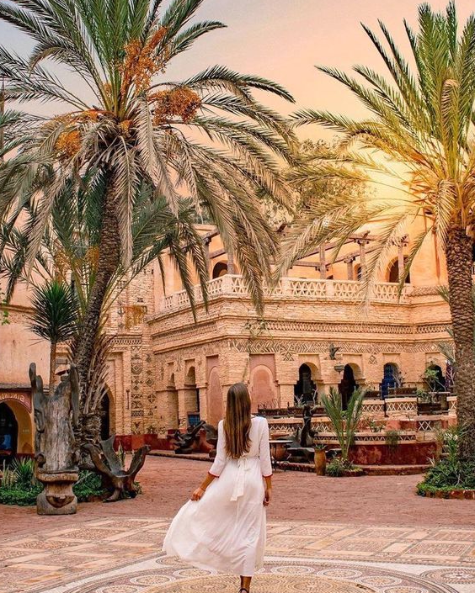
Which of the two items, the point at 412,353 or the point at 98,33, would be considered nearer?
the point at 98,33

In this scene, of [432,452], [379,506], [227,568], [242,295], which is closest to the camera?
[227,568]

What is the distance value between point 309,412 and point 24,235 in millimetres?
8332

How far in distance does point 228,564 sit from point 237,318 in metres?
22.8

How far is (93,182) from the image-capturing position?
1442cm

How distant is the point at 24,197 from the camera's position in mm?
12657

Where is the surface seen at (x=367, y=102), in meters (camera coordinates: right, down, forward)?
(2.12, -3.16, 12.87)

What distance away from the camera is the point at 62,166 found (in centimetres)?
1222

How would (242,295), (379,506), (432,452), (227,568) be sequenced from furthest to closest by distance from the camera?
(242,295) > (432,452) > (379,506) > (227,568)

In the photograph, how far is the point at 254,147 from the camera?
13340 millimetres

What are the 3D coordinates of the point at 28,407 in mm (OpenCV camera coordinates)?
(-5423, 2882, 20355)

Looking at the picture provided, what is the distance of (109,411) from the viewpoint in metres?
32.4

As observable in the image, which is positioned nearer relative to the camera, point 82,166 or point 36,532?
point 36,532

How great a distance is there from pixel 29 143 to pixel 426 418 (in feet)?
41.3

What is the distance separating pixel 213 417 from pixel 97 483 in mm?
15785

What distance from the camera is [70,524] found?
33.0 feet

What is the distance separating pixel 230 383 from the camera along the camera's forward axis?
27.3 metres

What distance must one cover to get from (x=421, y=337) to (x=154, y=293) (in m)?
11.4

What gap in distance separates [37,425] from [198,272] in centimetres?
503

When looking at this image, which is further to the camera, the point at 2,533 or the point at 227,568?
the point at 2,533

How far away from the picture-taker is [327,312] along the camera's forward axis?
2990cm

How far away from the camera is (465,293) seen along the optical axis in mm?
12677

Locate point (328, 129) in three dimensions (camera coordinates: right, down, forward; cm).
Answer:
(153, -284, 1340)
